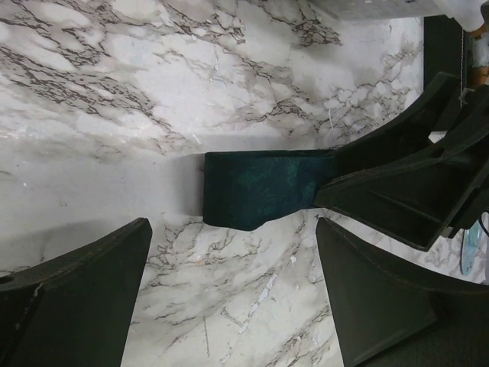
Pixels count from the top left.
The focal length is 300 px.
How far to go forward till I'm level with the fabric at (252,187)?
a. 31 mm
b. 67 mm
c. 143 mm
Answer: a
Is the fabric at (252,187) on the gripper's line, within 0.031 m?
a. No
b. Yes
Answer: b
